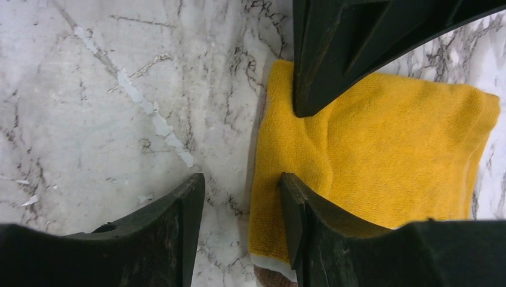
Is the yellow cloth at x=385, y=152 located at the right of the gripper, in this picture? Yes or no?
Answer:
Yes
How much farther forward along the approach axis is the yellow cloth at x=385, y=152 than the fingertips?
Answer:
1.3 in in the pointing direction.
